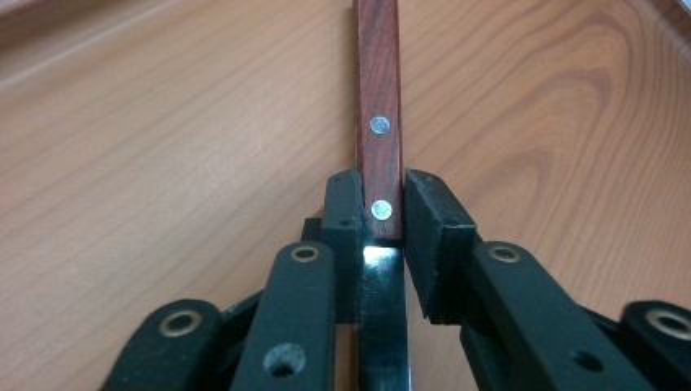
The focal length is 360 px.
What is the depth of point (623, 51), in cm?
19.7
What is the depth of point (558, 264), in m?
0.137
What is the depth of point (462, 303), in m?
0.078
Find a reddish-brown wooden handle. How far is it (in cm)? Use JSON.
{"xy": [375, 150], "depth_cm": 9.7}
